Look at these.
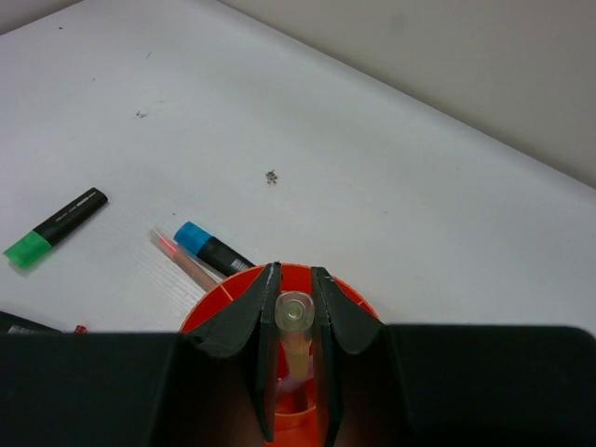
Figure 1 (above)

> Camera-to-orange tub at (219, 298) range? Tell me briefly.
Looks like 26.1 centimetres.
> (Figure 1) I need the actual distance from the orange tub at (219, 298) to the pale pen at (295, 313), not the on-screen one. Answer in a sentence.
It's about 15.4 centimetres.
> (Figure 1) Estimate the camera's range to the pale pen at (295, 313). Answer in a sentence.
It's about 11.8 centimetres away.
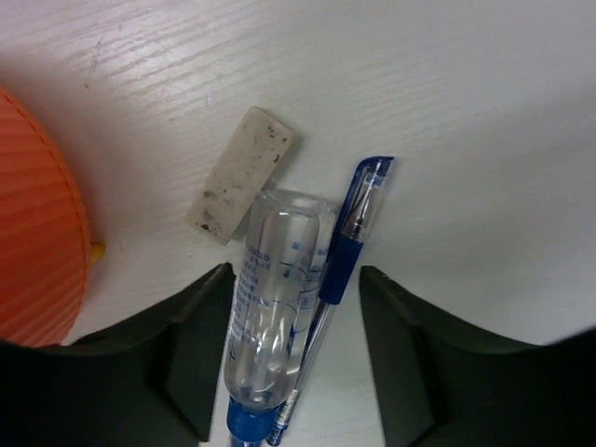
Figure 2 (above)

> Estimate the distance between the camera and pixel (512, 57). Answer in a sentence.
Its depth is about 13.4 centimetres.
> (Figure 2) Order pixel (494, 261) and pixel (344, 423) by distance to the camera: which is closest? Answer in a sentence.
That's pixel (494, 261).
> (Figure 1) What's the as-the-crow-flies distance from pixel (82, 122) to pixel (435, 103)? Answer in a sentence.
I get 48.5 centimetres.
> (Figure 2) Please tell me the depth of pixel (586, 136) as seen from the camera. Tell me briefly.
Estimated at 13.9 centimetres.
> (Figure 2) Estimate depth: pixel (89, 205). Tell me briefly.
Approximately 15.8 centimetres.
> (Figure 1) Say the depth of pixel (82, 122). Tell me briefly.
Looks like 46.2 centimetres.
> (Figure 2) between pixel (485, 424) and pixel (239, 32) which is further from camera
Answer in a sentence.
Pixel (239, 32) is further away.
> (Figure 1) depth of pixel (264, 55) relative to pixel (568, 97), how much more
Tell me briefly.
Estimated 14.1 centimetres.
